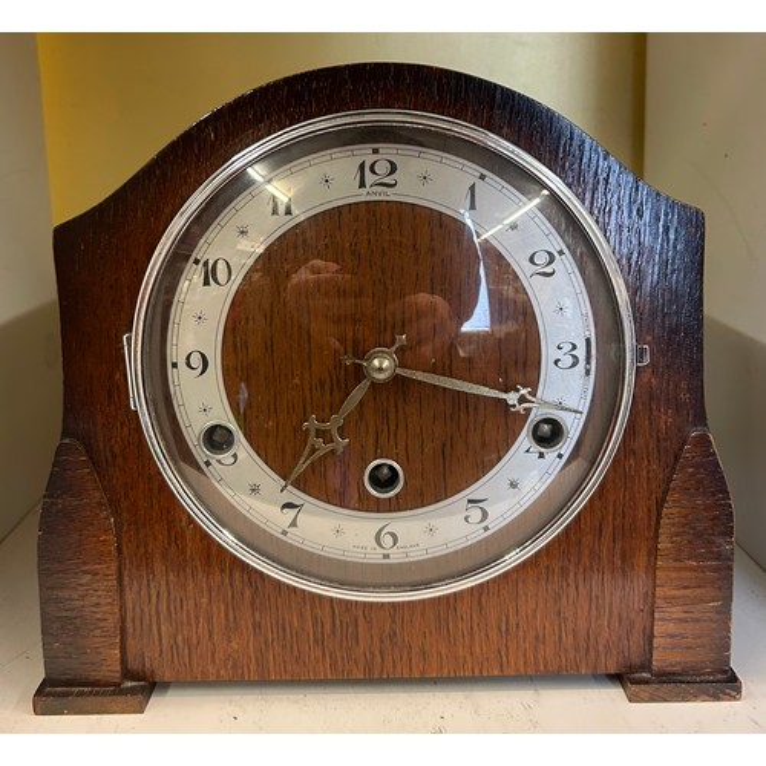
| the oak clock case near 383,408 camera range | 677 millimetres. |
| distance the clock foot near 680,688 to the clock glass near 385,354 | 181 millimetres. |
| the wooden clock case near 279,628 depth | 687 millimetres. |
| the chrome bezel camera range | 657 millimetres. |
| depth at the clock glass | 668 millimetres. |
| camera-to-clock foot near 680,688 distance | 688 millimetres. |
